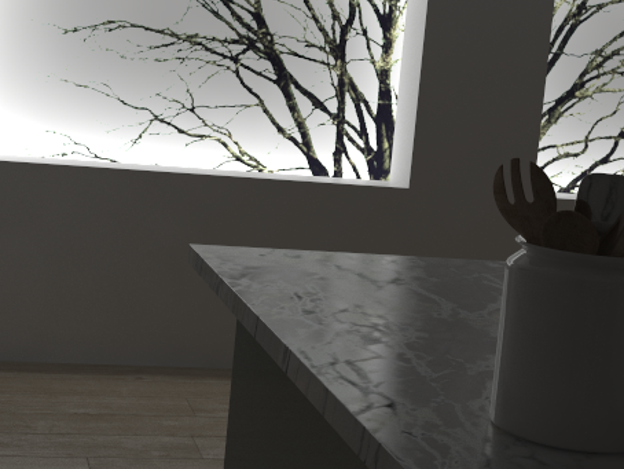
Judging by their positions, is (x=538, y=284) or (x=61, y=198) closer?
(x=538, y=284)

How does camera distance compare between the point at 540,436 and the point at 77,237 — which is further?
the point at 77,237

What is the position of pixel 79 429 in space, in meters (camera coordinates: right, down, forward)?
(-0.67, 0.56, 3.53)

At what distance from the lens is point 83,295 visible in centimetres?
423

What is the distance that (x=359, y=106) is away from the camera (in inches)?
189

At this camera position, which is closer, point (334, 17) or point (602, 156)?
point (334, 17)

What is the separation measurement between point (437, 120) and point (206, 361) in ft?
3.96

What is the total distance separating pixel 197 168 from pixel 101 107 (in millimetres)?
446

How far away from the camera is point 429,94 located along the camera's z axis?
444 cm

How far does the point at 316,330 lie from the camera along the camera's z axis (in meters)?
1.77

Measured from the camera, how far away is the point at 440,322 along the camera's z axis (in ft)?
6.30

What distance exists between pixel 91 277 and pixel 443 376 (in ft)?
9.20

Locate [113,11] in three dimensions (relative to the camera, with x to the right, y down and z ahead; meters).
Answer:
(-0.74, -0.83, 4.50)

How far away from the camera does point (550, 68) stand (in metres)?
4.99

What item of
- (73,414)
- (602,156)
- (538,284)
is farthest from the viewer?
(602,156)

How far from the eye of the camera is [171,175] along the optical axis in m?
4.24

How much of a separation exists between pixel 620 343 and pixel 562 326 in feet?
0.20

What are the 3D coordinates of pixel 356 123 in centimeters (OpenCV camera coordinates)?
(18, -44, 481)

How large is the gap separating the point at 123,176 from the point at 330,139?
96cm

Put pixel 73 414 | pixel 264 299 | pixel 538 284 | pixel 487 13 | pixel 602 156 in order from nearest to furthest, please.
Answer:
pixel 538 284 < pixel 264 299 < pixel 73 414 < pixel 487 13 < pixel 602 156

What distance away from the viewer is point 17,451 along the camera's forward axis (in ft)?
10.8

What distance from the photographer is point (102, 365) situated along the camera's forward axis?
14.0ft

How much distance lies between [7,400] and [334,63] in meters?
1.86
